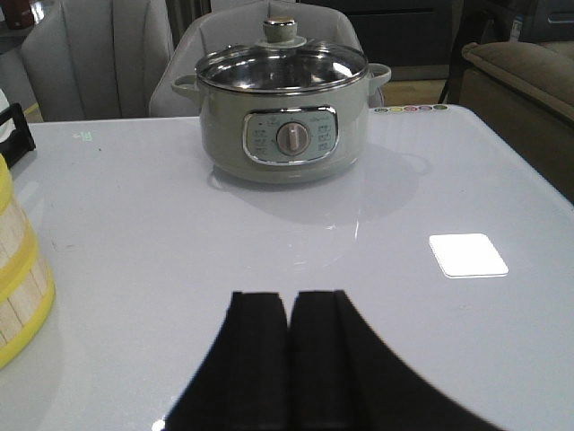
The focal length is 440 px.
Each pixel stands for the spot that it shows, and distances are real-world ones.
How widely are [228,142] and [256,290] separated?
0.220 m

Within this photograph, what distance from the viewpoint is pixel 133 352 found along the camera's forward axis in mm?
384

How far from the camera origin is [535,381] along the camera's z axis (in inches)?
13.54

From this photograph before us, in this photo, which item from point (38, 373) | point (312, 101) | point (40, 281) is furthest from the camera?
point (312, 101)

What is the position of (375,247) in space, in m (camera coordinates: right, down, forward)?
(0.100, 0.046, 0.487)

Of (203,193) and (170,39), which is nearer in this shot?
(203,193)

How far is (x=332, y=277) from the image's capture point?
446 millimetres

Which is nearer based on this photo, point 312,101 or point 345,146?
point 312,101

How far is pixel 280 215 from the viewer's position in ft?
1.823

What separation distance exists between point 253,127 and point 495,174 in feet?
1.148

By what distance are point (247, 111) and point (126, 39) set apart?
106.2 cm

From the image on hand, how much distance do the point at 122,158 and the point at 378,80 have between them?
412 mm

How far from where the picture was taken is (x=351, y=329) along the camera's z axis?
98 millimetres

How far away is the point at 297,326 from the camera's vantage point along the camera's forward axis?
10.5 cm

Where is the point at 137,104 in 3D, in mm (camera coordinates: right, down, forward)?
(-482, -331, 1462)

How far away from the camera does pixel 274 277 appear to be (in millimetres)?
453

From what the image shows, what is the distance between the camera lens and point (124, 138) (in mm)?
774

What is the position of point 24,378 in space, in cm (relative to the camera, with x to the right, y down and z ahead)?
(-21.3, 14.2, 36.5)

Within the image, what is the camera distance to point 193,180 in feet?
2.097

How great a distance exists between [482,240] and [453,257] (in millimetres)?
53

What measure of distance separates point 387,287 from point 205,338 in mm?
177

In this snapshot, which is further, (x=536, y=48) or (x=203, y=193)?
(x=536, y=48)

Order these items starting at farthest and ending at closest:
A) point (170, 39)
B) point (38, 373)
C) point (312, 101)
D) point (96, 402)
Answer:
1. point (170, 39)
2. point (312, 101)
3. point (38, 373)
4. point (96, 402)
